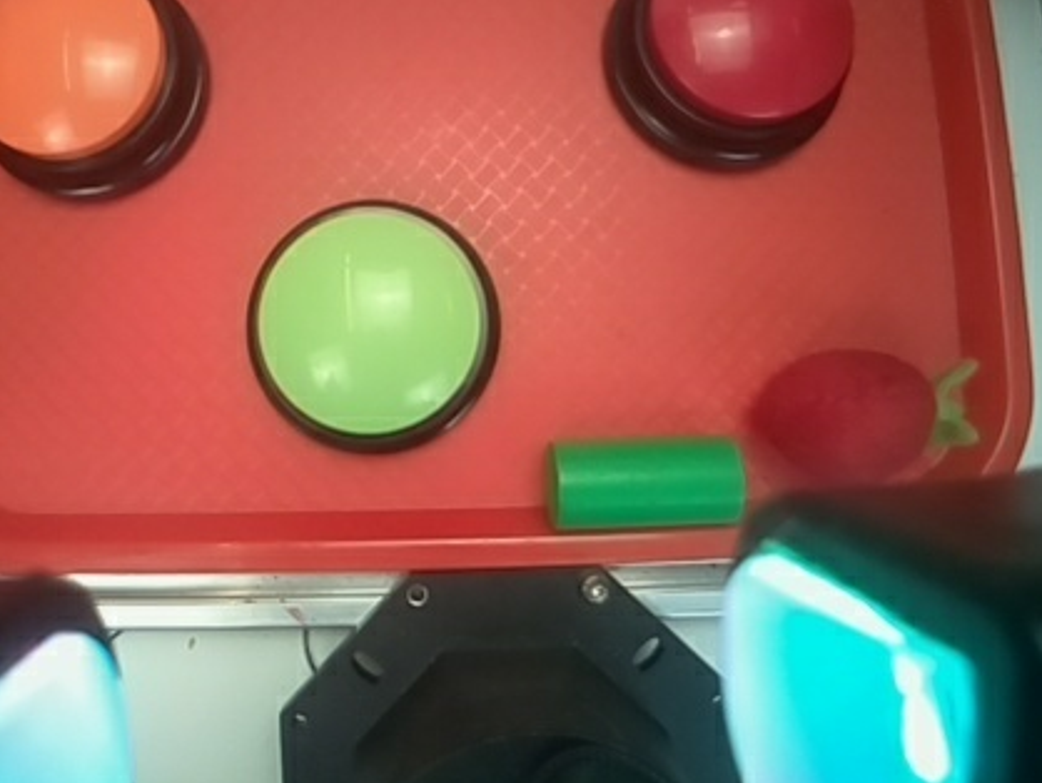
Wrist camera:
| the green button seen at (372, 327) est. width | 0.08 meters |
| the tray seen at (178, 507) camera range | 0.29 meters |
